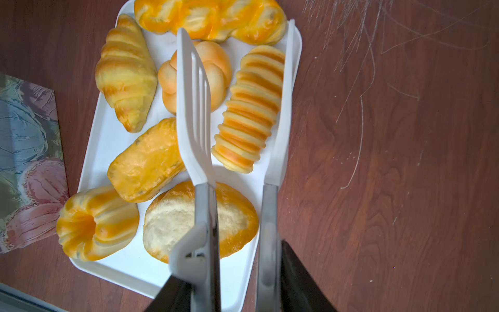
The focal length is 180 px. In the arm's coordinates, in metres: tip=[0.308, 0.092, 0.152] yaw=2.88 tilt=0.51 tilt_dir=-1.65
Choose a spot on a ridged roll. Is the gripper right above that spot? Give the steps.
Ridged roll: pixel (253, 104)
Where the gripper would land: (252, 198)
Gap right in the picture ≈ 0.003 m
Gap up in the picture ≈ 0.106 m
Picture right, in the arm's axes = (cos(yaw), sin(yaw)) = (cos(2.88), sin(2.88)) = (-0.966, 0.259)
Picture up, in the arm's axes = (-sin(yaw), cos(yaw)) = (-0.259, -0.966)
Move = gap right × picture right + gap up × picture up = 0.003 × (-0.966, 0.259) + 0.106 × (-0.259, -0.966) = (-0.030, -0.102) m
Goal = tip + move = (0.308, 0.092) + (-0.030, -0.102) = (0.278, -0.010) m
Length of the move = √((-0.030)² + (-0.102)²) = 0.106 m
Lined up (within 0.02 m)? 0.106 ≥ 0.02, so no
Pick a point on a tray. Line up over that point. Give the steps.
Tray: pixel (130, 269)
Where the gripper would land: (252, 198)
Gap right in the picture ≈ -0.176 m
Gap up in the picture ≈ -0.101 m
Picture right, in the arm's axes = (cos(yaw), sin(yaw)) = (cos(2.88), sin(2.88)) = (-0.966, 0.259)
Picture up, in the arm's axes = (-sin(yaw), cos(yaw)) = (-0.259, -0.966)
Move = gap right × picture right + gap up × picture up = -0.176 × (-0.966, 0.259) + (-0.101) × (-0.259, -0.966) = (0.196, 0.052) m
Goal = tip + move = (0.308, 0.092) + (0.196, 0.052) = (0.504, 0.144) m
Length of the move = √(0.196² + 0.052²) = 0.203 m
Lined up to begin with (within 0.02 m)? 0.203 ≥ 0.02, so no
